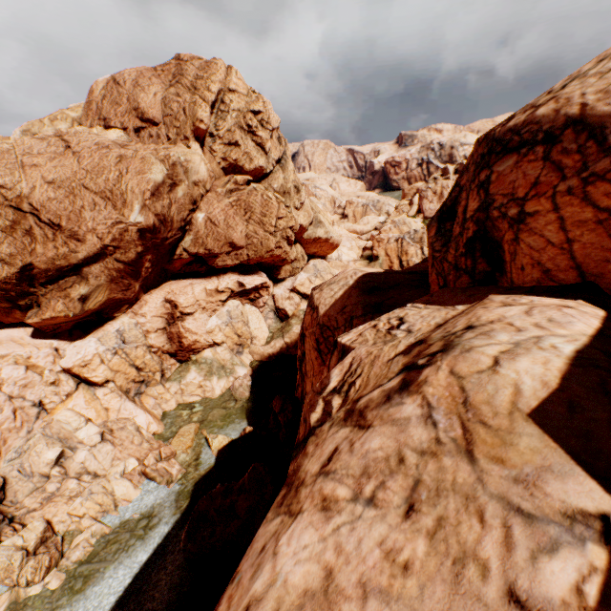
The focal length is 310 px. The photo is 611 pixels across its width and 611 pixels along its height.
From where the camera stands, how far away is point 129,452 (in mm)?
24578

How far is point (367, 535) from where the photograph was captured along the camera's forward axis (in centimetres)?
424

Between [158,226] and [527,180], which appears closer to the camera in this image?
[527,180]

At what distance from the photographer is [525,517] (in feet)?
11.6

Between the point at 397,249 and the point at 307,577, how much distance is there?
47.2 metres

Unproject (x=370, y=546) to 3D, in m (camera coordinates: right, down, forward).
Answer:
(0.88, 3.24, 4.11)

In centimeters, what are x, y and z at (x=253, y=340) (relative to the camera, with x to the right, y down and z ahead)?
(-678, 454, 3981)

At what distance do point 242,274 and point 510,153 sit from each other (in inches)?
1312

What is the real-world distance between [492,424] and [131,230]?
28.4 metres

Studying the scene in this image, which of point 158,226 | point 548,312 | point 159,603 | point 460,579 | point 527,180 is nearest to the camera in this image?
point 460,579

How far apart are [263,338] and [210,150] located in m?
23.8

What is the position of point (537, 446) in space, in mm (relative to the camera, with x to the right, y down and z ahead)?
(3065, 1856, 4027)

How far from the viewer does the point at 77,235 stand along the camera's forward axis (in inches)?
941

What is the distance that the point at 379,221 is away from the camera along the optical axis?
210 feet

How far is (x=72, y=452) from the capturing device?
22.5 meters

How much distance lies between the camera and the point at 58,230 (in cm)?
2347

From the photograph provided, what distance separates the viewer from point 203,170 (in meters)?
33.2

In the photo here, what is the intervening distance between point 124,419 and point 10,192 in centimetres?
1952

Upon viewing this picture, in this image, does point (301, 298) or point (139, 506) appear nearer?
point (139, 506)

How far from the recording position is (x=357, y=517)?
14.7 ft

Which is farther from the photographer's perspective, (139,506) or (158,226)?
(158,226)

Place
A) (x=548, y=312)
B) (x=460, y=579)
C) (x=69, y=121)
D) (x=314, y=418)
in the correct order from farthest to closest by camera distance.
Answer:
(x=69, y=121)
(x=314, y=418)
(x=548, y=312)
(x=460, y=579)

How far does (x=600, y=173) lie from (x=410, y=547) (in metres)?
8.72
